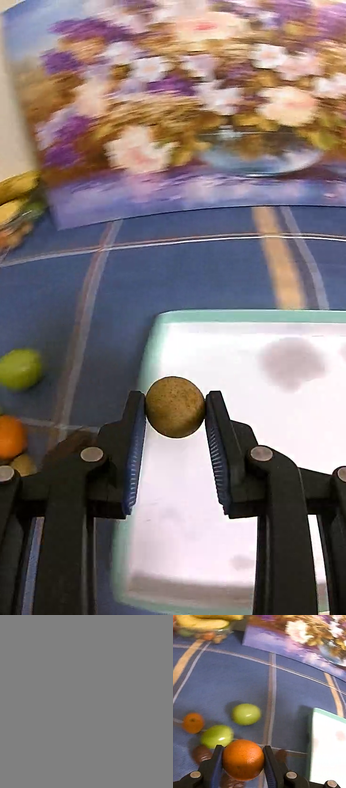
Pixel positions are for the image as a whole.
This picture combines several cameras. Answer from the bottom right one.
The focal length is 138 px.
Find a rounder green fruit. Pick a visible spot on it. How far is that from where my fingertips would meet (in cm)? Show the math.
Where the fingertips would meet: pixel (241, 747), depth ≈ 13.1 cm
Rounder green fruit: pixel (246, 714), depth ≈ 23.1 cm
Forward = object depth − fingertip depth = 23.1 − 13.1 = 10.0 cm
Right of the fingertips ≈ 1.0 cm
Down from the fingertips ≈ -3.1 cm
Total distance = √(forward² + right² + down²) = √(10.0² + 1.0² + (-3.1)²) = 10.5 cm
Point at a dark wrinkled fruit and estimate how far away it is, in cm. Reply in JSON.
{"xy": [201, 754], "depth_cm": 18.8}
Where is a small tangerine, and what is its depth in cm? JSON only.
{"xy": [192, 722], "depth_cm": 21.3}
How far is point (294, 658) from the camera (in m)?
0.390
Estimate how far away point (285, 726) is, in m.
0.266
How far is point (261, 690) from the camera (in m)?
0.300
